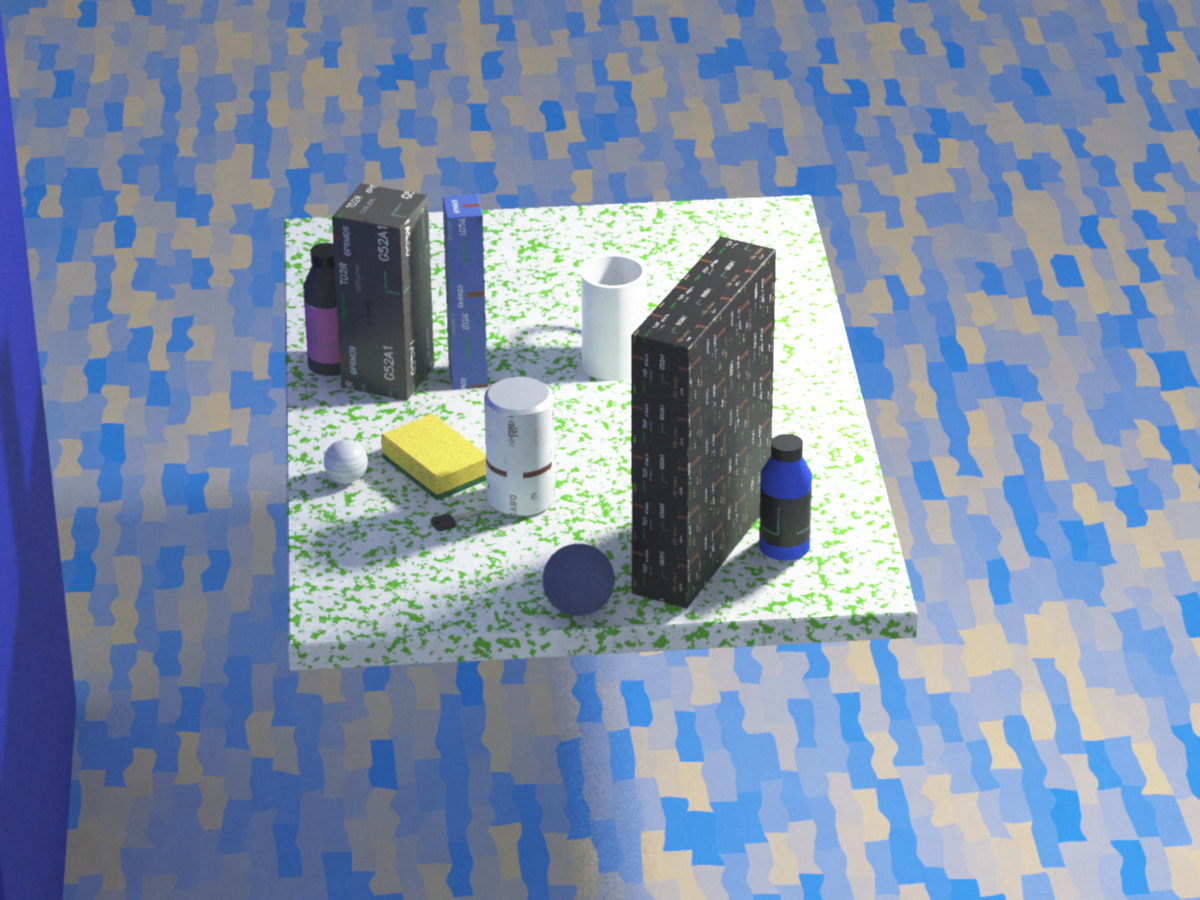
(1) Camera distance of the ball at (578, 579)?
Solution: Close to 3.30 meters.
(2) In this image, is the sponge at (434, 456) over 5 meters away from the camera? (yes/no)
Solution: no
(3) Need the farther of the spot at pixel (1034, 894) and the spot at pixel (249, 339) from the camera.
Solution: The spot at pixel (249, 339) is farther.
(4) camera to the box at (383, 291) distance pls
Solution: 3.59 meters, roughly.
(5) What's the depth of the spot at pixel (669, 451) in this frame?
Solution: About 3.27 meters.
(6) Measure how far the spot at pixel (606, 364) and the box at (383, 291) are from each other.
Solution: ~0.25 meters
